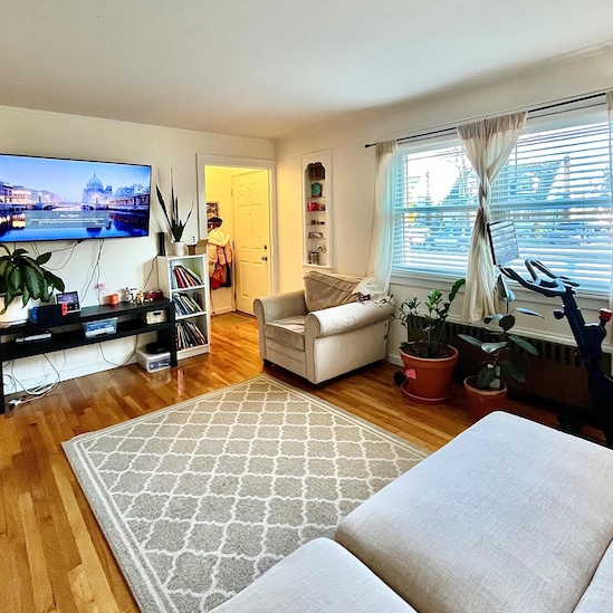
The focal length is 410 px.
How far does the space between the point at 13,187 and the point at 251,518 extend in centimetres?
302

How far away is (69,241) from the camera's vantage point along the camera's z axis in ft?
11.9

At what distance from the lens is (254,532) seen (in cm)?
189

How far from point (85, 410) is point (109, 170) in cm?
206

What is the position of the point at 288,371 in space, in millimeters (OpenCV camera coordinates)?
(-163, 583, 3768)

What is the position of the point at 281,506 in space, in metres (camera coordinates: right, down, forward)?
(-0.12, 0.98, 2.05)

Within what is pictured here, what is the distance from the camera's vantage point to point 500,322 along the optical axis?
2.79m

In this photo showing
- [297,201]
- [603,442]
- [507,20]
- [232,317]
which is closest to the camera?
[507,20]

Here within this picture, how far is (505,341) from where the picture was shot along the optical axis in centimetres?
286

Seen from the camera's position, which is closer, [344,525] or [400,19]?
[344,525]

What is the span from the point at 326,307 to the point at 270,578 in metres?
2.96

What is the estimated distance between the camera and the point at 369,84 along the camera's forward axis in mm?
2979

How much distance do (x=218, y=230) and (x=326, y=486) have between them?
4.66m

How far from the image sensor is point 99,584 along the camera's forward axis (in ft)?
5.36

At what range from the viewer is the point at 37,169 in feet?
10.7

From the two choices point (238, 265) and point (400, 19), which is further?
point (238, 265)

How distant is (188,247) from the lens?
14.1ft

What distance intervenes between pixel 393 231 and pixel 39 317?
3048 mm

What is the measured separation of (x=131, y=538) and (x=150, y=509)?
0.19m

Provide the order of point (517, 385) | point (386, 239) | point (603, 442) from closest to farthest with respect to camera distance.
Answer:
point (603, 442) → point (517, 385) → point (386, 239)

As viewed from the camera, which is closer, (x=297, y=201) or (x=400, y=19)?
(x=400, y=19)

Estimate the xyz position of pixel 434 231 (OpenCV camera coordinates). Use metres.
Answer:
(1.10, -0.64, 3.56)

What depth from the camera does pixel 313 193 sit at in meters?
4.61
